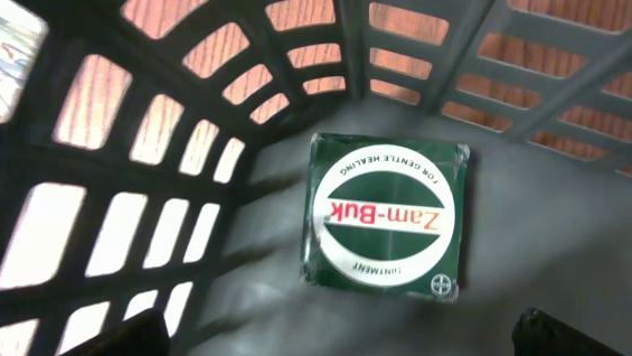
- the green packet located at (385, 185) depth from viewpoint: 15.1 centimeters.
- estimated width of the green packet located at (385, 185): 6.4 centimeters.
